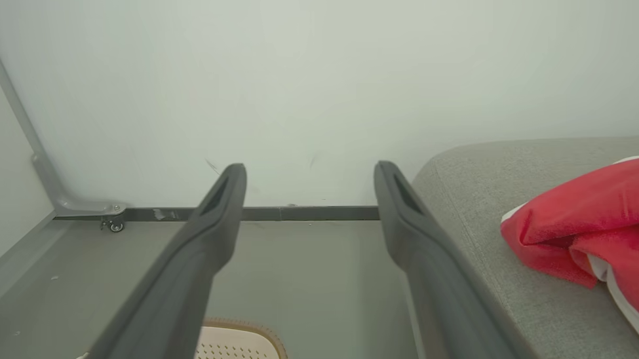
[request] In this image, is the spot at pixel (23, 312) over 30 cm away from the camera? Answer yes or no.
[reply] Yes
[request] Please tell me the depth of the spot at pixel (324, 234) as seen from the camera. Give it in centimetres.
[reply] ~90.4 cm
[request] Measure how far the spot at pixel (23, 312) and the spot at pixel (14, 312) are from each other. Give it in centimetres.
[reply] ~2.4 cm
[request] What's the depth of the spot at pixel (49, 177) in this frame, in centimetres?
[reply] ~87.9 cm
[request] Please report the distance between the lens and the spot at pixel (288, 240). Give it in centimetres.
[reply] ~88.6 cm
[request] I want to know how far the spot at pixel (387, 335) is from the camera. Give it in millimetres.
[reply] ~649 mm
